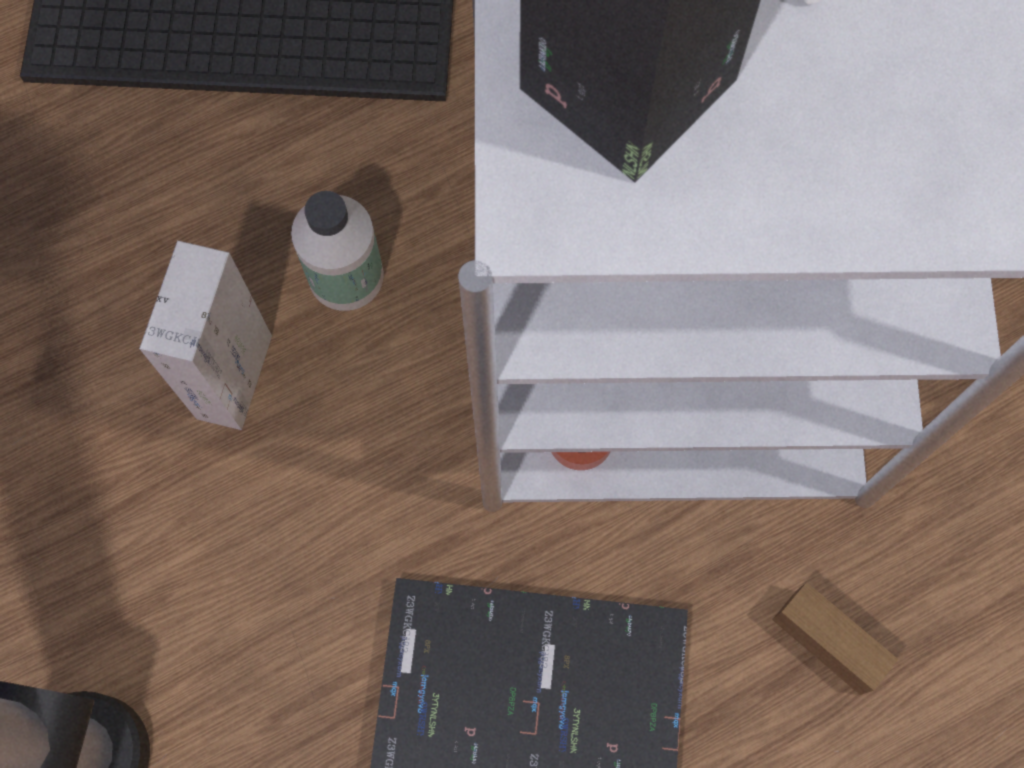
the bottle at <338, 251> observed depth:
39 inches
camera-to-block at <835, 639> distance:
37 inches
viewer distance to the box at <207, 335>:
35 inches
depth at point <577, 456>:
40 inches
